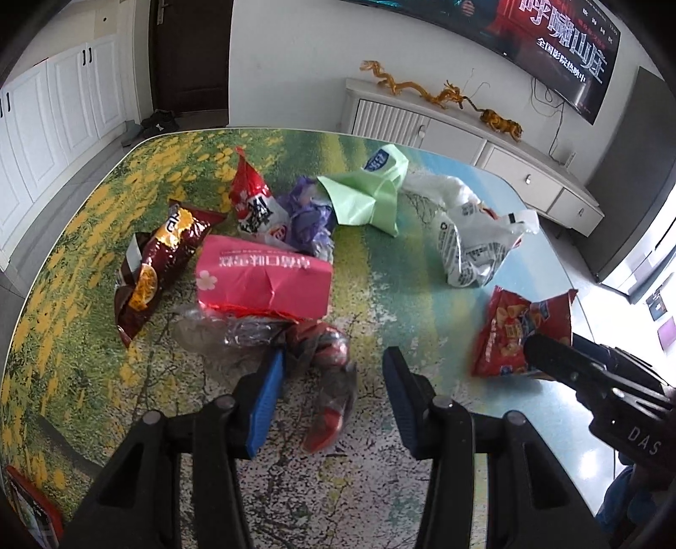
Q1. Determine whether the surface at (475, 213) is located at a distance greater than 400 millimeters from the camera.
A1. No.

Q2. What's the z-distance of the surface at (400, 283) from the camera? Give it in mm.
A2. 173

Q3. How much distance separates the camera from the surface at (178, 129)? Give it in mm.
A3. 1269

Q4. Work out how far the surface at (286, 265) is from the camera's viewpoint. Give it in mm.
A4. 127

